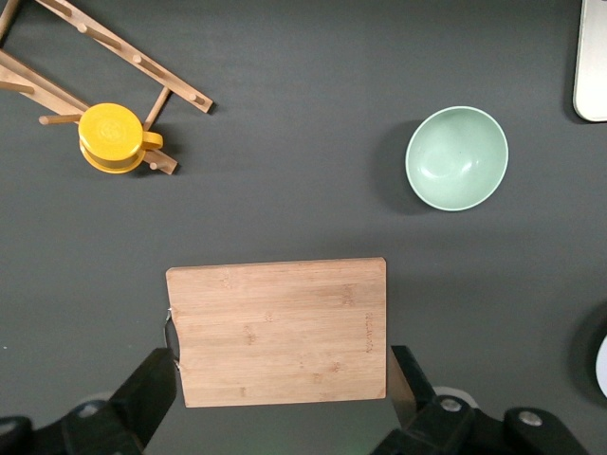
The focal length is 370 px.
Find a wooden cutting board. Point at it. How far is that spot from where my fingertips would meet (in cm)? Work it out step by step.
Where the fingertips would meet: at (283, 370), depth: about 16.4 cm
Wooden cutting board: at (275, 332), depth: about 57.5 cm
Forward = object depth - fingertip depth = 57.5 - 16.4 = 41.1 cm
Right of the fingertips: about -3.8 cm
Down from the fingertips: about 9.5 cm
Straight-line distance = sqrt(forward^2 + right^2 + down^2) = sqrt(41.1^2 + (-3.8)^2 + 9.5^2) = 42.4 cm
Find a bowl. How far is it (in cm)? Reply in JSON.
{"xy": [456, 161], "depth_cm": 52.4}
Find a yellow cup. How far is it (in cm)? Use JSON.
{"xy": [115, 141], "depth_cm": 42.2}
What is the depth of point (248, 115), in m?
0.517
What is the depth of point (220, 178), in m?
0.536
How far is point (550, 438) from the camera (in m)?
0.089
